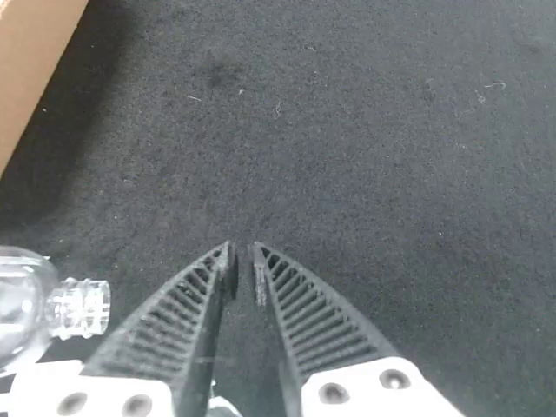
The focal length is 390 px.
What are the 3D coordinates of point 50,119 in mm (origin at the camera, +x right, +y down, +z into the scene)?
(-101, -39, 180)

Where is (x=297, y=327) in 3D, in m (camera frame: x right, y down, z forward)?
(0.006, 0.031, 0.099)

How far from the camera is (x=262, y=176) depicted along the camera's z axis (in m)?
0.191

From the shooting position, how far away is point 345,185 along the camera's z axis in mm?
198

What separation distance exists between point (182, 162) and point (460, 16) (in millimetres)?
209

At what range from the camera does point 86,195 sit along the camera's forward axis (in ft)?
0.561

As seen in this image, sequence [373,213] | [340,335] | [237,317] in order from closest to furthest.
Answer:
[340,335] < [237,317] < [373,213]

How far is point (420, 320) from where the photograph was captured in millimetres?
180

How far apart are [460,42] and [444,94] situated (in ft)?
0.152

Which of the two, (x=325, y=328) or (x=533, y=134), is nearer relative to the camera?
(x=325, y=328)

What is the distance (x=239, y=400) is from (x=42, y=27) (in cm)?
16.9

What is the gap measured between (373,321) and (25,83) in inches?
6.96

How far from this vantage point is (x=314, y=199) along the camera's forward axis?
0.628ft

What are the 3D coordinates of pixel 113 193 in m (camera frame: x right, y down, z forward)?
(-0.070, -0.005, 0.174)

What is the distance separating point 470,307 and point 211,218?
129 mm

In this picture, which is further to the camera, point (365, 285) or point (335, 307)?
point (365, 285)

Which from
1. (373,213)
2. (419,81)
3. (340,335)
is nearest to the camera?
(340,335)

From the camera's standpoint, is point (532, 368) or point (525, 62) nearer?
point (532, 368)

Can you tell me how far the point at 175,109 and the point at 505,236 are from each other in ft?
0.592

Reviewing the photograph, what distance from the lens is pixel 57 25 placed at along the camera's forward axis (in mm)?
171

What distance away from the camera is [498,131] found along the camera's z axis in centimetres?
23.0

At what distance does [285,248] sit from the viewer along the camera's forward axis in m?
0.180

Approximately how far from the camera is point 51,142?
0.176 metres
